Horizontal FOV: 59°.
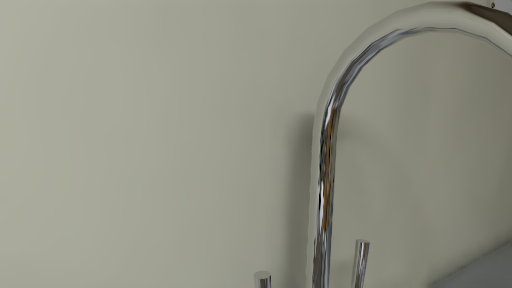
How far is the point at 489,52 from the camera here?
81.1cm

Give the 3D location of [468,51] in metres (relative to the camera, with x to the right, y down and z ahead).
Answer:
(0.354, -0.154, 0.748)

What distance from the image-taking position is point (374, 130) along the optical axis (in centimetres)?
57.5

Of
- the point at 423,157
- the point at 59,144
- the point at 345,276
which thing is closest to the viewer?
the point at 59,144

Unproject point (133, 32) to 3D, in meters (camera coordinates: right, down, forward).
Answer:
(-0.092, -0.083, 0.336)

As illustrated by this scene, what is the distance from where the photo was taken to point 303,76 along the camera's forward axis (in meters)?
0.471

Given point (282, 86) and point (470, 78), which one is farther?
point (470, 78)

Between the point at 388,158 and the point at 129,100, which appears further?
the point at 388,158

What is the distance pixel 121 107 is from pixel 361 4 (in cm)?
32.7

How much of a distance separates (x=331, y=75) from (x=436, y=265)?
0.495m

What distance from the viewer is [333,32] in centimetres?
49.9

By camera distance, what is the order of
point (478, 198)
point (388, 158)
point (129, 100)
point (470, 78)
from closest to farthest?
point (129, 100) → point (388, 158) → point (470, 78) → point (478, 198)

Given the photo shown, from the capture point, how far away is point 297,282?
1.634 feet

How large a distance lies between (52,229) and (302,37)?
297 mm

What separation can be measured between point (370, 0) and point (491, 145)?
19.01 inches

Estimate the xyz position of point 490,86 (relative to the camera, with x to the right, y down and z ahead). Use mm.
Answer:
(433, -106, 830)

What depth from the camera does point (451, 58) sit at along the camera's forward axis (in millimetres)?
707

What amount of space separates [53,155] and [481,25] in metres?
0.302

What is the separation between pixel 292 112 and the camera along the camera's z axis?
18.31 inches

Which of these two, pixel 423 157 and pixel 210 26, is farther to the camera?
pixel 423 157

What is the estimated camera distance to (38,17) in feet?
0.951

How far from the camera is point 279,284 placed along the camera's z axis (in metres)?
0.478

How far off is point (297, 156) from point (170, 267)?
17.7 centimetres
